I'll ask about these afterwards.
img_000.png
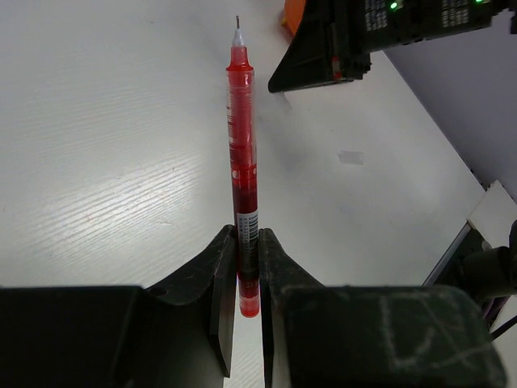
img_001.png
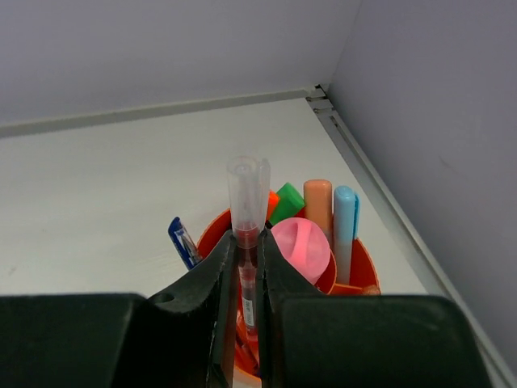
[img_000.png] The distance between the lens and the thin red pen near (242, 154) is 4.3 in.
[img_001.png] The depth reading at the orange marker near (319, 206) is 10.3 in.
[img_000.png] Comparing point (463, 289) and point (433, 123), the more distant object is point (433, 123).
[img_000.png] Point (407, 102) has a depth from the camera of 23.7 in.
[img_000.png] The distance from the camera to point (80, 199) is 10.1 in.
